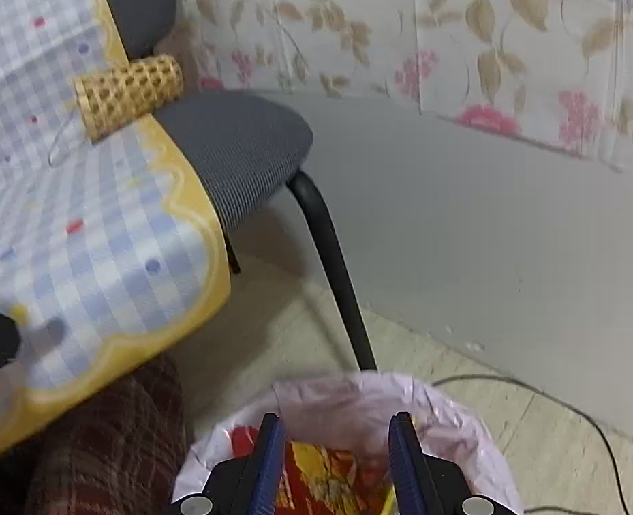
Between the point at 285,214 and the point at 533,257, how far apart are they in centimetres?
47.3

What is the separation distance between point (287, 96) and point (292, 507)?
552 millimetres

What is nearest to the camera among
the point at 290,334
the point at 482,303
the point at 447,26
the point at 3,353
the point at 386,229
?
the point at 3,353

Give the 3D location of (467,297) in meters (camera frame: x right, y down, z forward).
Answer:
(0.227, 0.056, 0.605)

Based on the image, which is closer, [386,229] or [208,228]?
[208,228]

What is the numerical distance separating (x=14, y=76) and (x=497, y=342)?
2.679ft

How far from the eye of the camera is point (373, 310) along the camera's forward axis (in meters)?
0.797

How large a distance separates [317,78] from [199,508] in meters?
0.575

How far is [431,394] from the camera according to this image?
1.089ft

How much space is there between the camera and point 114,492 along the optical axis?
29.7cm

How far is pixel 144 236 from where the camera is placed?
0.258 metres

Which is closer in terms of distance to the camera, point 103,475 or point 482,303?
point 103,475

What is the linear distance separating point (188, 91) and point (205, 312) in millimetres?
634

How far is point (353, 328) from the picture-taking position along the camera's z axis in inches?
16.35

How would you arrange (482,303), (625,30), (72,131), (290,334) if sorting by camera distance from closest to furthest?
(625,30) → (72,131) → (482,303) → (290,334)

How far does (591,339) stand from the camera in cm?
47.6

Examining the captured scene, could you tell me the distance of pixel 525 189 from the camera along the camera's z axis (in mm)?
443

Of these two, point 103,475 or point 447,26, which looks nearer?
point 103,475

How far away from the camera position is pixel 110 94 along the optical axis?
17.48 inches

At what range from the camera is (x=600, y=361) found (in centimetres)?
47.8

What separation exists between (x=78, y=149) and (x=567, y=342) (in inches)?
28.30

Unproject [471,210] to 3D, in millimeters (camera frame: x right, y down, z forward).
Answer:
(197, -65, 514)

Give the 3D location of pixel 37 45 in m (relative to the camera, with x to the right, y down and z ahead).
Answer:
(-0.373, -0.304, 0.423)
